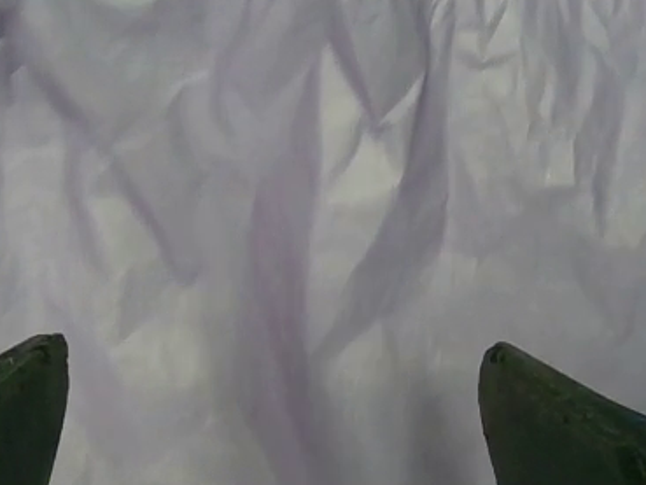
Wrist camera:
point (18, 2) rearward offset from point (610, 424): 10 cm
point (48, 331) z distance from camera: 23 cm
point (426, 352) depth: 22 cm
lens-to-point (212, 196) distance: 21 cm
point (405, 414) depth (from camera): 22 cm
